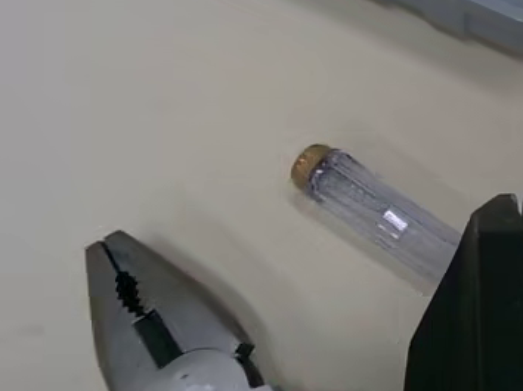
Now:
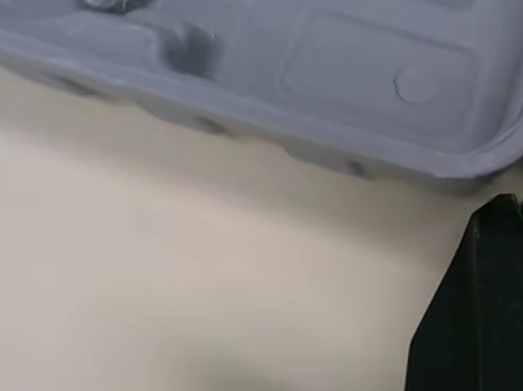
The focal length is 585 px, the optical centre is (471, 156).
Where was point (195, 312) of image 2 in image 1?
[349, 100]
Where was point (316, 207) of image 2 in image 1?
[432, 54]
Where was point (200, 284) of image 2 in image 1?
[354, 85]
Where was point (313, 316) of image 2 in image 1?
[420, 114]
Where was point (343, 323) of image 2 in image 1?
[437, 121]
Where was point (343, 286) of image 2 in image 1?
[440, 101]
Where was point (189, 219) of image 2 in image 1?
[354, 48]
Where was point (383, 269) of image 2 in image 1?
[467, 94]
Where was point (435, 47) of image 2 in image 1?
out of view
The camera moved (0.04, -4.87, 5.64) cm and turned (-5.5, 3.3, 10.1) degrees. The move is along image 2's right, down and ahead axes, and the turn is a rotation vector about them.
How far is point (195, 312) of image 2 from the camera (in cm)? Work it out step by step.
Same point in image 1: (349, 100)
Lens distortion: small
Without the rotation = (349, 100) rotated by (5.5, -3.3, -10.1) degrees = (299, 68)
Disparity in y = 68 - 312 = -244 px
Pixels from centre = 68 - 156 = -88 px
Depth = (focal length * move down - pixels from centre * move ahead) / disparity = (585 * (-4.87) - (-88) * 5.64) / (-244) = (-2848.95 - (-496.32)) / (-244) = -2352.63 / (-244) = 9.6 cm
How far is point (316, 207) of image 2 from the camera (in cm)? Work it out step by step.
Same point in image 1: (432, 54)
Lens distortion: small
Without the rotation = (432, 54) rotated by (5.5, -3.3, -10.1) degrees = (374, 6)
Disparity in y = 6 - 207 = -201 px
Pixels from centre = 6 - 156 = -150 px
Depth = (focal length * move down - pixels from centre * move ahead) / disparity = (585 * (-4.87) - (-150) * 5.64) / (-201) = (-2848.95 - (-846)) / (-201) = -2002.95 / (-201) = 10.0 cm
